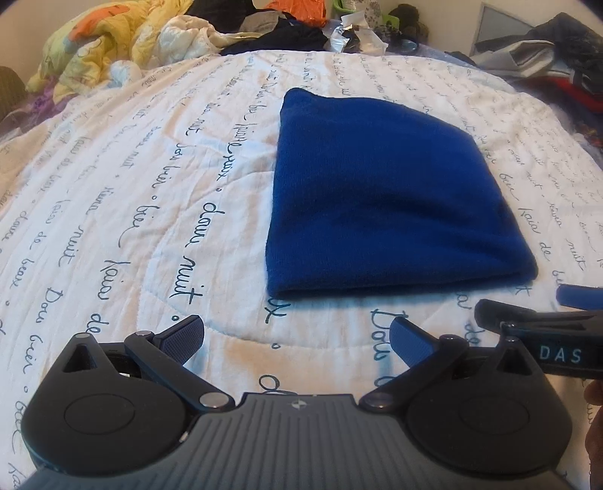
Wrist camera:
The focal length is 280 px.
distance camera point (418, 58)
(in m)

0.590

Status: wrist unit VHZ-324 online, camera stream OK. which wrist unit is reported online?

VHZ-324

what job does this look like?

It looks like a cloth folding or laundry handling task.

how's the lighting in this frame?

Bright enough, fairly even indoor light

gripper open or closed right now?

The gripper is open, with a wide gap between its jaws.

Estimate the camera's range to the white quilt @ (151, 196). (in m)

0.233

